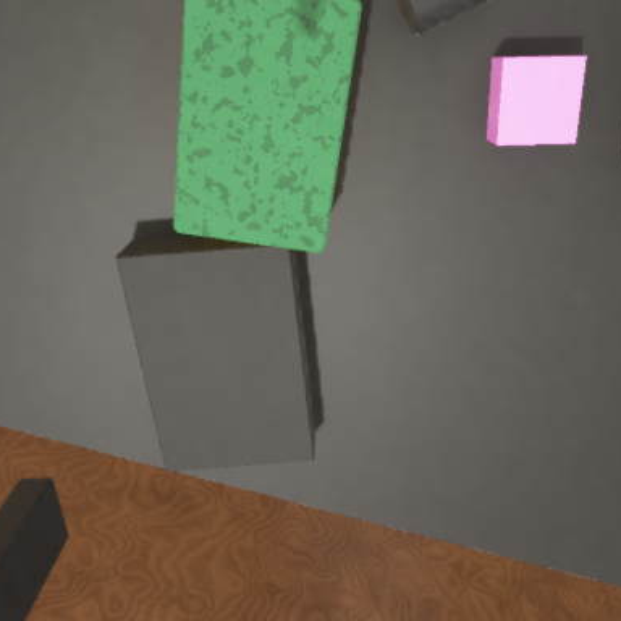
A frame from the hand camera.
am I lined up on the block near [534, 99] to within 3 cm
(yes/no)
no

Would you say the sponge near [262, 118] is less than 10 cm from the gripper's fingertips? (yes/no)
no

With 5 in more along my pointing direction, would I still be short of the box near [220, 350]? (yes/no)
yes

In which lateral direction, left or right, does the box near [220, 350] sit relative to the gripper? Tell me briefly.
The box near [220, 350] is positioned to the gripper's left.

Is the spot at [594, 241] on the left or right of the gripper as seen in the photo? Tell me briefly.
The lateral correction needed for the spot at [594, 241] is to the right.

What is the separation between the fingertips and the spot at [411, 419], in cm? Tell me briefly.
Measured at the fingertips, my distance to the spot at [411, 419] is 24.3 cm.

